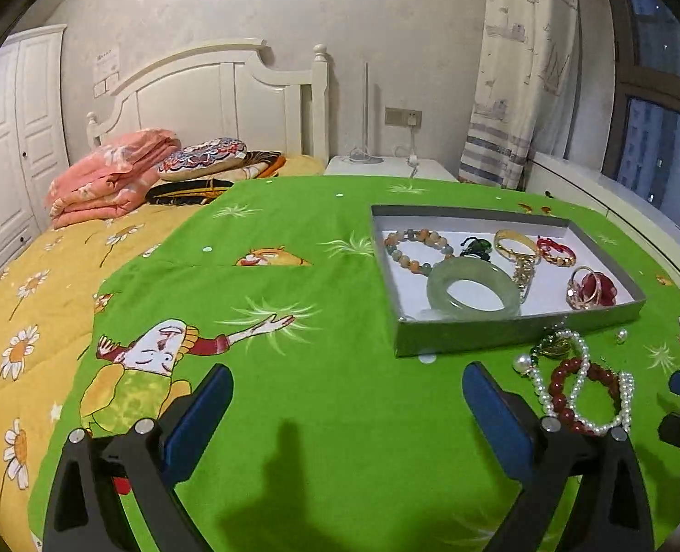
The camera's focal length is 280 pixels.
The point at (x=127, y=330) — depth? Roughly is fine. 19 centimetres
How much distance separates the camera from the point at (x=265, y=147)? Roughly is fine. 126 centimetres
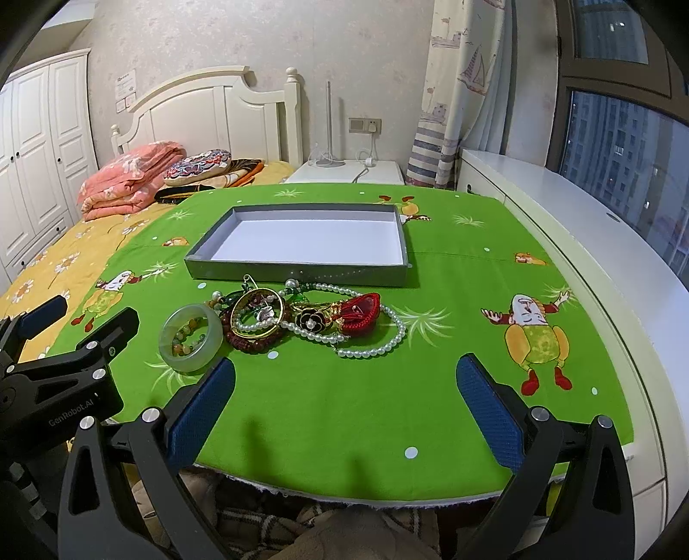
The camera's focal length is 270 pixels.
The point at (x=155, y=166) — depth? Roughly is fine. 111 centimetres
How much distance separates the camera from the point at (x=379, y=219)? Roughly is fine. 44 centimetres
